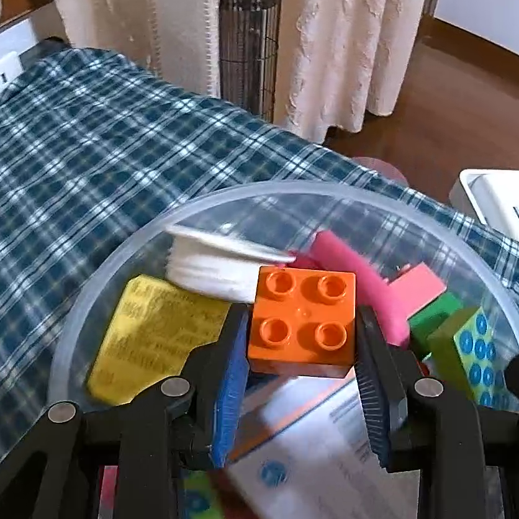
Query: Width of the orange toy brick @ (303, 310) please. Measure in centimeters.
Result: Approx. 3.0 cm.
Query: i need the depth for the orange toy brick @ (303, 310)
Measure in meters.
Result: Approx. 0.112 m.
